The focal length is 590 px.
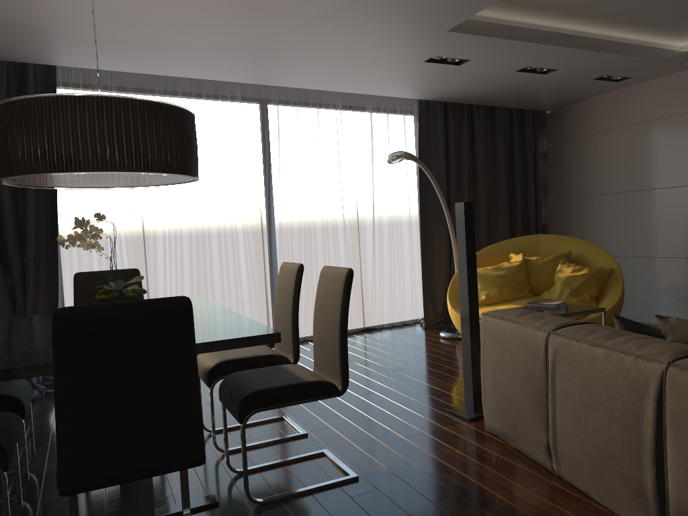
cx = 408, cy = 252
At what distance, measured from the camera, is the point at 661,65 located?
5426mm

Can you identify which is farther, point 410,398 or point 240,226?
point 240,226

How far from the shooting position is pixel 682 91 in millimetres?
5677

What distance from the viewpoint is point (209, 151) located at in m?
5.57

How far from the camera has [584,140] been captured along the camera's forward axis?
688cm

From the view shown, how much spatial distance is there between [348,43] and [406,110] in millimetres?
2612

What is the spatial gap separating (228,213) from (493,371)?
141 inches

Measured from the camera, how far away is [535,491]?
2.49 metres

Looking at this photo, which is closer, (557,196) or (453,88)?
(453,88)

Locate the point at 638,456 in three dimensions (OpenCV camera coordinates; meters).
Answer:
(0.78, 0.70, 2.01)

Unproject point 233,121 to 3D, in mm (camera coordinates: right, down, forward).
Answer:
(-1685, -1257, 5678)

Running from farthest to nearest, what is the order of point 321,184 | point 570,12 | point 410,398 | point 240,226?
point 321,184 > point 240,226 > point 570,12 > point 410,398

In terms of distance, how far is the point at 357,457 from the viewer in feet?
9.72

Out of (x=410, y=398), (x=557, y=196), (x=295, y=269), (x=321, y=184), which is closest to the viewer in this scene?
(x=295, y=269)

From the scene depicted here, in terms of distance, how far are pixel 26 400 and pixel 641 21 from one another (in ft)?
16.0

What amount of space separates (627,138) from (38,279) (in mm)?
5700

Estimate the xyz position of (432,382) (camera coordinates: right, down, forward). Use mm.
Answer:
(169, 950, 4303)

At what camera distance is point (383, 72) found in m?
5.19

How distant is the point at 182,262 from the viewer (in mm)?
5492

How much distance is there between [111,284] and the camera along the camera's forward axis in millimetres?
2477

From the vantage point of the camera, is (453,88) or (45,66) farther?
(453,88)

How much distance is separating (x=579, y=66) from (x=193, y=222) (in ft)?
12.5

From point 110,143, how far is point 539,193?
19.4 feet
